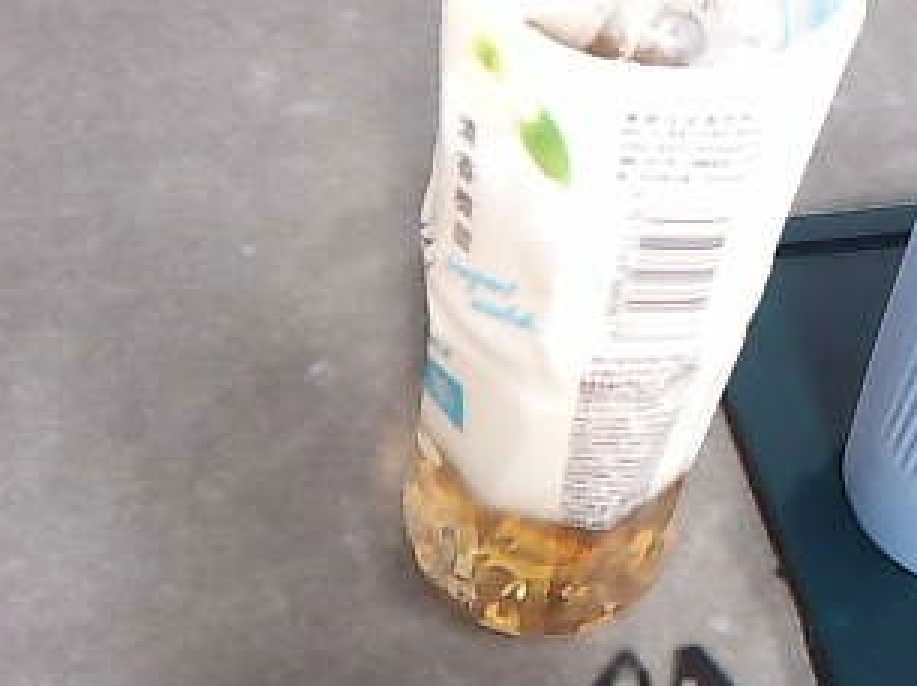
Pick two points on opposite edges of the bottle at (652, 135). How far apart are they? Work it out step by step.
Real size ≈ 5.2 cm
Endpoints: (441, 120), (810, 147)
Size in pixels = sqrt((810 - 441)^2 + (147 - 120)^2) = 370 px
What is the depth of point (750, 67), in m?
0.18
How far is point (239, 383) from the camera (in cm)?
33.7
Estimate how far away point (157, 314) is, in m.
0.34
